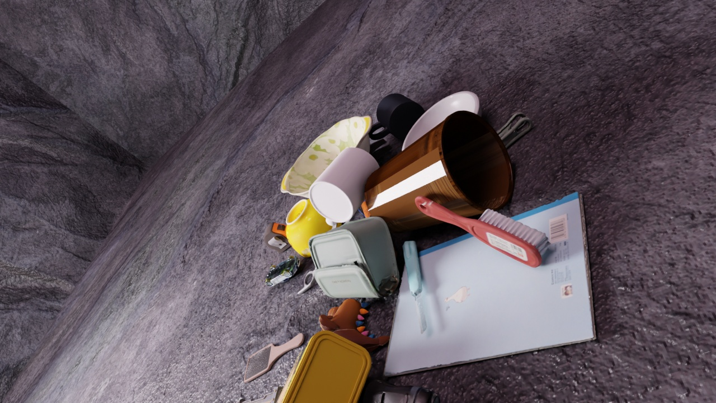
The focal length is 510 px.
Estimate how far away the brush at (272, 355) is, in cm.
81.2
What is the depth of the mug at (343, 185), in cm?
77.4
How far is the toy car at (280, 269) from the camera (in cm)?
94.5
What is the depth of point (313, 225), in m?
0.92
